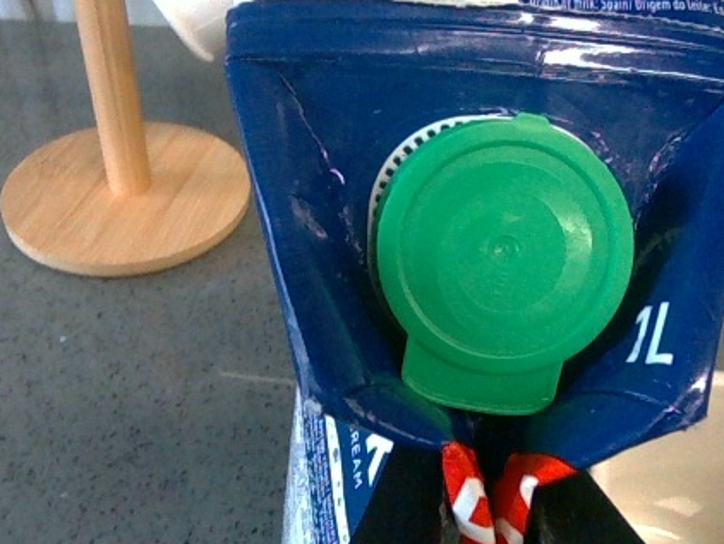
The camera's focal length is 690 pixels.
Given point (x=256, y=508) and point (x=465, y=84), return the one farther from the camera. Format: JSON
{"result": "point (x=256, y=508)"}
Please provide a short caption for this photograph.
A gripper is positioned at a dark blue carton with a green cap on a grey countertop.
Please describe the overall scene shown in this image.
The photograph shows a close view of a dark blue carton with a green plastic cap, standing on a speckled grey surface. A wooden stand with a round base is on the left, and black gripper parts with red and white markings appear at the bottom edge.
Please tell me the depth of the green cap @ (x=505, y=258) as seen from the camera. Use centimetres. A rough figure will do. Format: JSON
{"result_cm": 8}
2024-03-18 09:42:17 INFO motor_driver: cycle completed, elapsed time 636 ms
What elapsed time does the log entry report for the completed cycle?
636 ms
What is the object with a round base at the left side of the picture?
It is a light wooden stand with an upright post.
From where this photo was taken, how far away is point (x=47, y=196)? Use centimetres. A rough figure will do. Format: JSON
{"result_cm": 36}
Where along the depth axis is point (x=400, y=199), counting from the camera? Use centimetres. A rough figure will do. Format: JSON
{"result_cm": 8}
